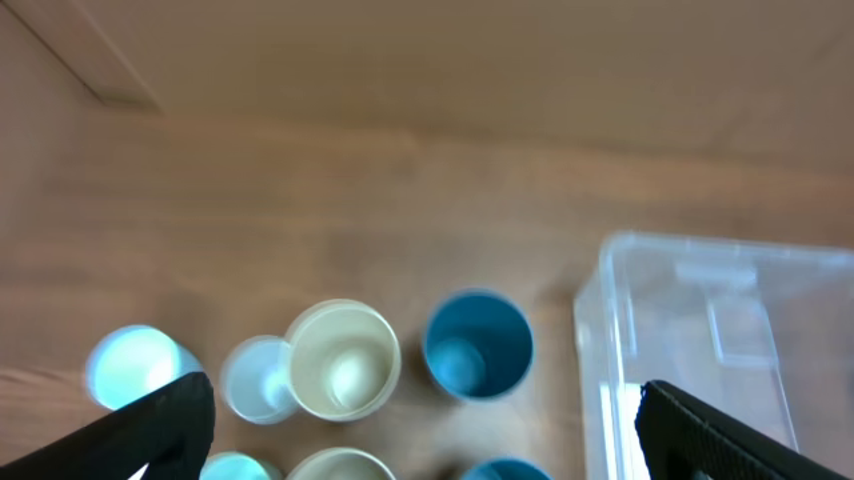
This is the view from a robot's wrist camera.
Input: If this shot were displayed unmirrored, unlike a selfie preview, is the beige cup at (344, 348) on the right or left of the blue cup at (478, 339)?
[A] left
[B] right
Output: [A] left
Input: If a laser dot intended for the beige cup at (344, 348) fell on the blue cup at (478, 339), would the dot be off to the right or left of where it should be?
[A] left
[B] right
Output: [B] right
